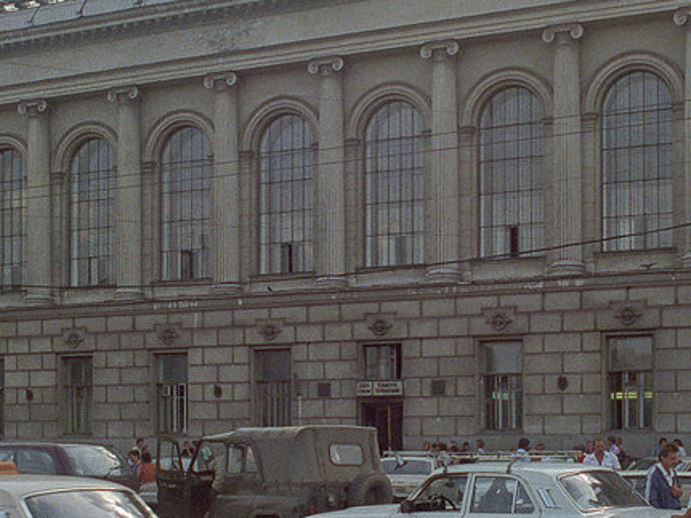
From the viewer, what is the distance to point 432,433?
3841 centimetres

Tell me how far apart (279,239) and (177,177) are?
159 inches

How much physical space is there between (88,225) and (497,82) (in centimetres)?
1367

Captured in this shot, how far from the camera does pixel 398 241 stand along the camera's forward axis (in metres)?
40.1

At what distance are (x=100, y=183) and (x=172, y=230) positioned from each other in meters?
2.95

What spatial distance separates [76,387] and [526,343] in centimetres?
1447

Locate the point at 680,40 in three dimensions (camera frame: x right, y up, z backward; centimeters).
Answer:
(810, 528, -3658)

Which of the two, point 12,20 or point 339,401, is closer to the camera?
point 339,401

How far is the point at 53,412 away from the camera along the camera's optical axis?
1743 inches

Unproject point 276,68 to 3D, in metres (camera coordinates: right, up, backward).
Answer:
(-1.91, 5.28, -41.59)

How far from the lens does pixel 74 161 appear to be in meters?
45.6

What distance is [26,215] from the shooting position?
1804 inches

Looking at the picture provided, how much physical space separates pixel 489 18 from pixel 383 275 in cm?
721

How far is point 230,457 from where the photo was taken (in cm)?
2067

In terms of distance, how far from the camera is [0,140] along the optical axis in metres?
46.6

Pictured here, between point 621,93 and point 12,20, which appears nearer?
point 621,93

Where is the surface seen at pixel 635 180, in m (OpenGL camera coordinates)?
(7.09, 1.92, -37.00)

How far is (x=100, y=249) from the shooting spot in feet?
147

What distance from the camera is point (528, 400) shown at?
122ft

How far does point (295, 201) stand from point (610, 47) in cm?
973
